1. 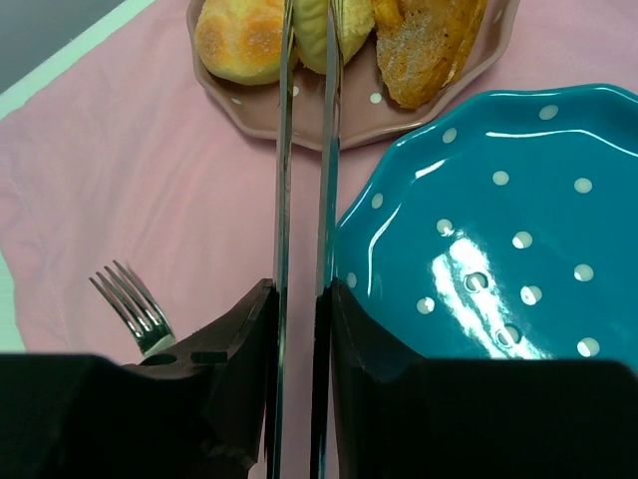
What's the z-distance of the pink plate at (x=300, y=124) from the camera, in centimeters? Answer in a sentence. In camera coordinates, the pink plate at (x=300, y=124) has a depth of 22.4 cm.
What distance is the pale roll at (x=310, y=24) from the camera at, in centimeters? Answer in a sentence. In this image, the depth of the pale roll at (x=310, y=24) is roughly 17.6 cm.
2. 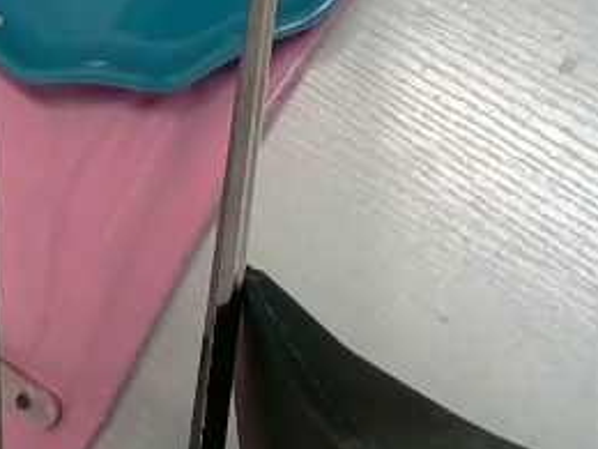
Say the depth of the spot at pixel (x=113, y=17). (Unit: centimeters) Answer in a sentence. From where the picture was taken, the spot at pixel (x=113, y=17) is about 29.6 cm away.
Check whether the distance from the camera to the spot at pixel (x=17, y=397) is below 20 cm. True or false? false
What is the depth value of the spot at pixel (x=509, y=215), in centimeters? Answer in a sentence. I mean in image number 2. The camera sees the spot at pixel (x=509, y=215) at a depth of 28.8 cm.
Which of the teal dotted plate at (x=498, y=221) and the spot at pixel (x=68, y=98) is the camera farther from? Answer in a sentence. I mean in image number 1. Given the teal dotted plate at (x=498, y=221) and the spot at pixel (x=68, y=98), the farther one from the lens is the spot at pixel (x=68, y=98).
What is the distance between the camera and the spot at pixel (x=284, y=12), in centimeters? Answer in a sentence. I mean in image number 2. The depth of the spot at pixel (x=284, y=12) is 28.2 cm.
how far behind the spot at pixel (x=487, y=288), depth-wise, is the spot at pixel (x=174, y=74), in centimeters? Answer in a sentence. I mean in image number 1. Along the depth axis, the spot at pixel (x=174, y=74) lies beyond the spot at pixel (x=487, y=288) by 7.3 cm.
